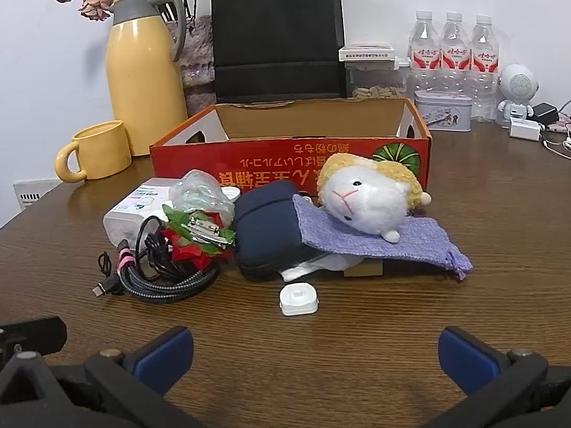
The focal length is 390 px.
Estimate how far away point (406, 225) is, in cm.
34.3
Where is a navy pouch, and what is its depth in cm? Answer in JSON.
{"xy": [265, 226], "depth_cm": 31.5}
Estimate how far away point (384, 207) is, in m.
0.284
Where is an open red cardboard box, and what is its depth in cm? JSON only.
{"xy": [267, 157], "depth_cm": 41.5}
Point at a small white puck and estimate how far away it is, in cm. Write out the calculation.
Location: (299, 299)
Edges: (279, 301), (317, 296)
Apparent size = sqrt((317 - 279)^2 + (301 - 296)^2) = 38 px
Real size ≈ 2.8 cm
Depth = focal length * real size / apparent size = 390 * 2.8 / 38 = 28.7 cm
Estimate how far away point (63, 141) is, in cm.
97.4
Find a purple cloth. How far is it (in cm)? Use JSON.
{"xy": [381, 242], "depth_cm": 29.8}
